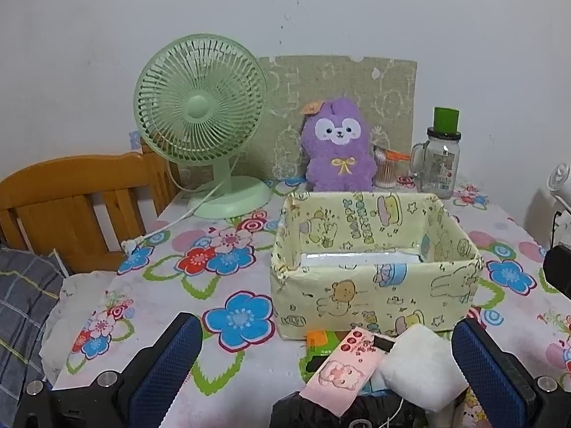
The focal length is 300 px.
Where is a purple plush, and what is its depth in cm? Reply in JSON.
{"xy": [339, 146], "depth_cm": 55.6}
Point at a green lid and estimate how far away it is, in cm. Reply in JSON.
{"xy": [446, 121], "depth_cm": 52.8}
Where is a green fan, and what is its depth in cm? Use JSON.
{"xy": [202, 117], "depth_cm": 39.6}
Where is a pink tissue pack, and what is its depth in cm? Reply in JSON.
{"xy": [347, 371], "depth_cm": 22.5}
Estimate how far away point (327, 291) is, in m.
0.248
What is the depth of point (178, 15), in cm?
47.6
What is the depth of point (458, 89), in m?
0.616
